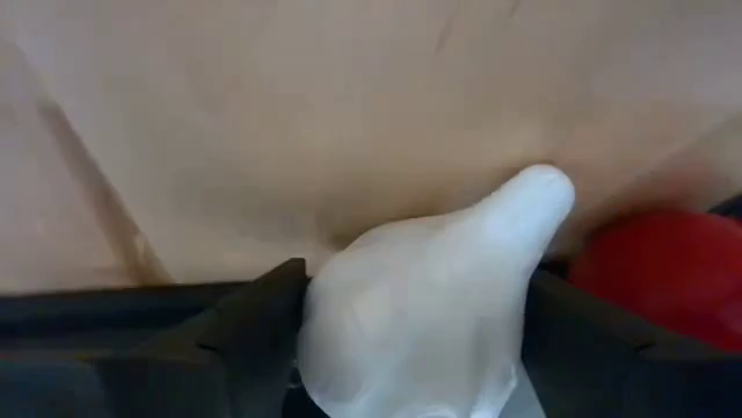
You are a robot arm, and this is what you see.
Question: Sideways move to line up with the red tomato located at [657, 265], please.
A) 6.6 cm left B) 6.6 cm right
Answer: B

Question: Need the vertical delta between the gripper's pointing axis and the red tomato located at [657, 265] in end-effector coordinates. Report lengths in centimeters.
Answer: 0.8 cm up

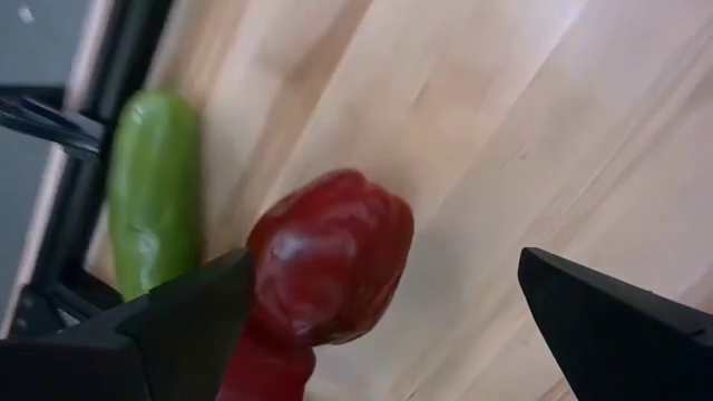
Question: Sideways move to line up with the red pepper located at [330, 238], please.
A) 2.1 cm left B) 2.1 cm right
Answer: A

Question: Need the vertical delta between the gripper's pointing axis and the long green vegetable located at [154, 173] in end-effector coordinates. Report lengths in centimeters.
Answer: 0.6 cm up

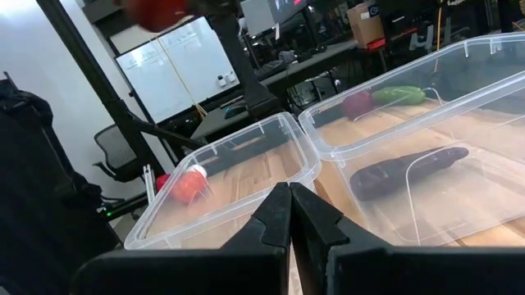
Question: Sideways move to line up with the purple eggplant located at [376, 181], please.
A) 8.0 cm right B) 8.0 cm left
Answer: A

